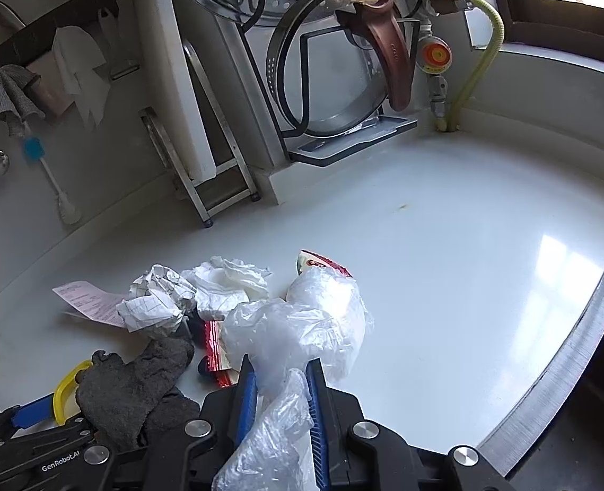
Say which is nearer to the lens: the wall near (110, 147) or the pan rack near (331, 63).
pan rack
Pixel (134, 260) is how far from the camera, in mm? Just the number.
405
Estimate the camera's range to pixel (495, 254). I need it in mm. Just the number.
236
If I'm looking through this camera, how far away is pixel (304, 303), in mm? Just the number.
135
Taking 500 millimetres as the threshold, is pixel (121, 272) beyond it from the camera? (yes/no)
No
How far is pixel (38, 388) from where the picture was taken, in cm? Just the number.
24.7
